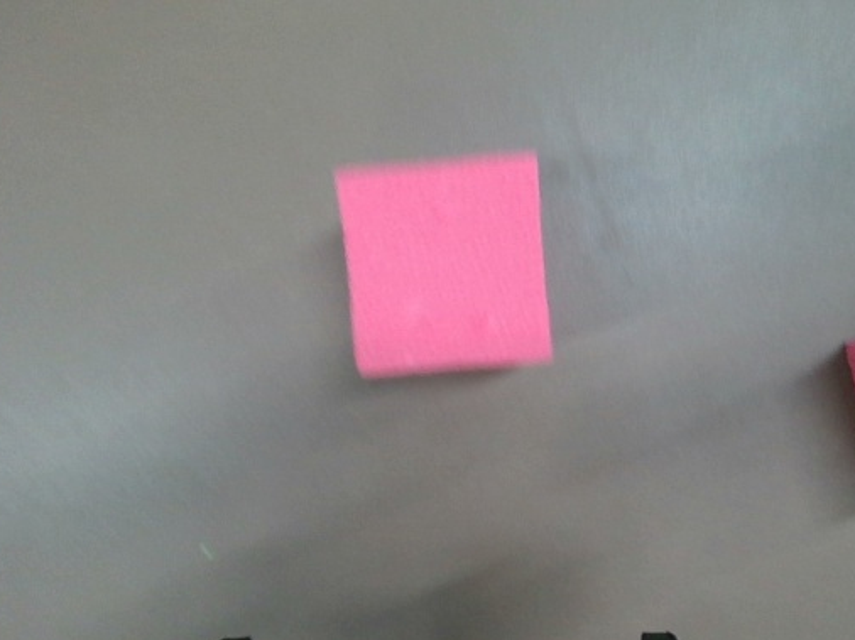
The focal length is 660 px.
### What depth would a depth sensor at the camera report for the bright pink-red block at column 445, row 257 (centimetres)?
19.3 cm

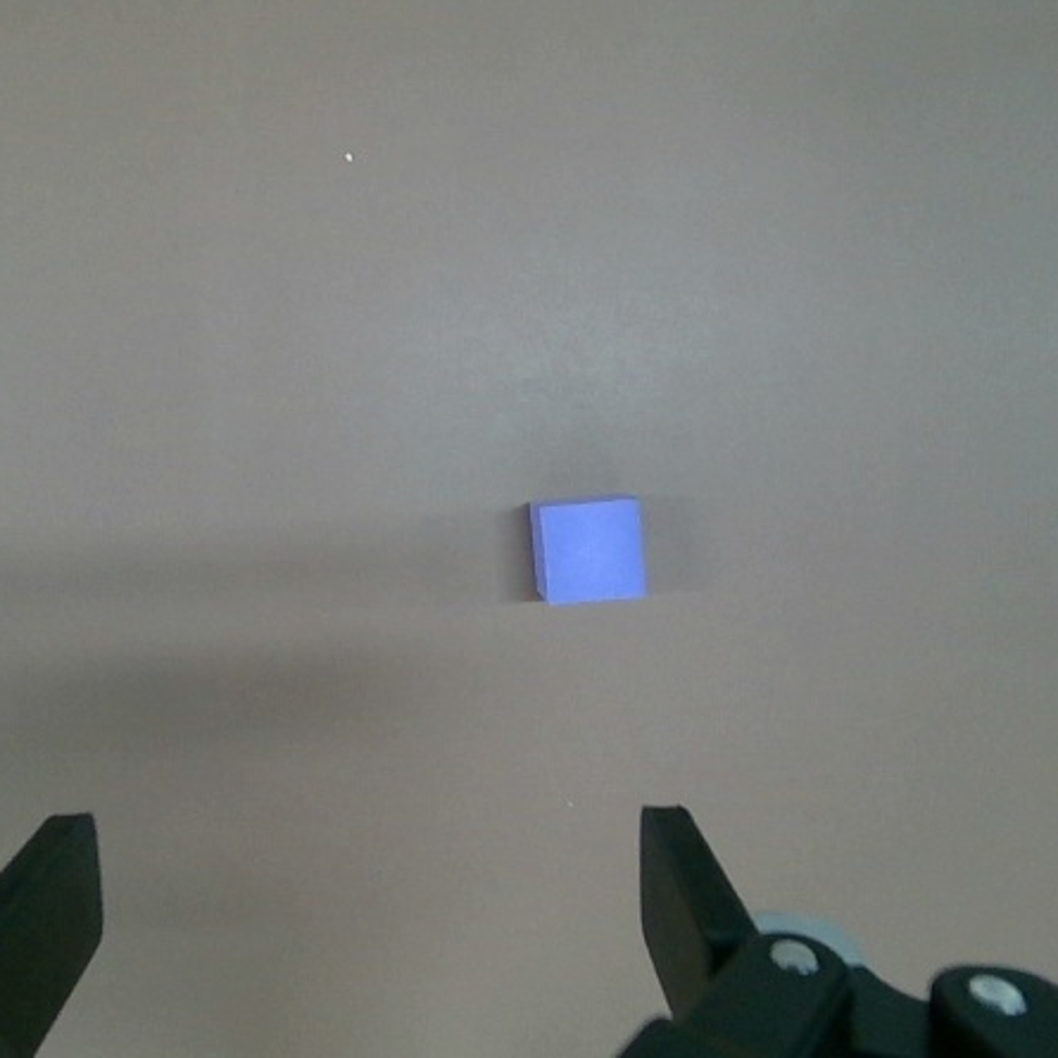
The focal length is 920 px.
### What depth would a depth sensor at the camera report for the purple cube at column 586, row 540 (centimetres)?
55.2 cm

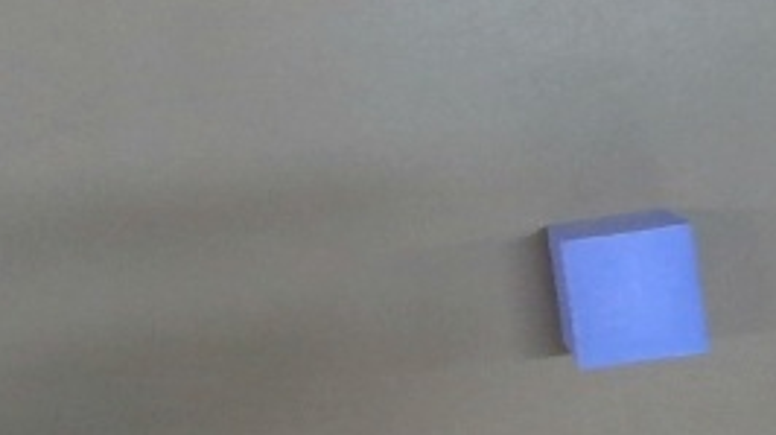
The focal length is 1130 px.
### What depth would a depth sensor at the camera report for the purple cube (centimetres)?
51.1 cm

